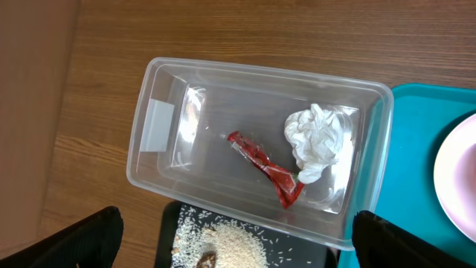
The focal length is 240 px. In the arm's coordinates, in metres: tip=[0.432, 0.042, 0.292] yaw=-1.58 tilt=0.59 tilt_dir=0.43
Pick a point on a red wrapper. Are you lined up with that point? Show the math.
Red wrapper: pixel (288, 186)
Going straight down, the gripper lands at: (288, 171)
Error right in the picture: about -0.001 m
Error up in the picture: about -0.023 m
Picture right, in the arm's axes = (cos(yaw), sin(yaw)) = (cos(-1.58), sin(-1.58)) = (-0.009, -1.000)
Picture up, in the arm's axes = (-sin(yaw), cos(yaw)) = (1.000, -0.009)
Move = error right * picture right + error up * picture up = -0.001 * (-0.009, -1.000) + (-0.023) * (1.000, -0.009) = (-0.023, 0.001) m
New position = tip + move = (0.432, 0.042) + (-0.023, 0.001) = (0.409, 0.043) m
Length of the move = sqrt((-0.023)^2 + 0.001^2) = 0.023 m
Lined up (within 0.02 m)? 0.023 >= 0.02, so no
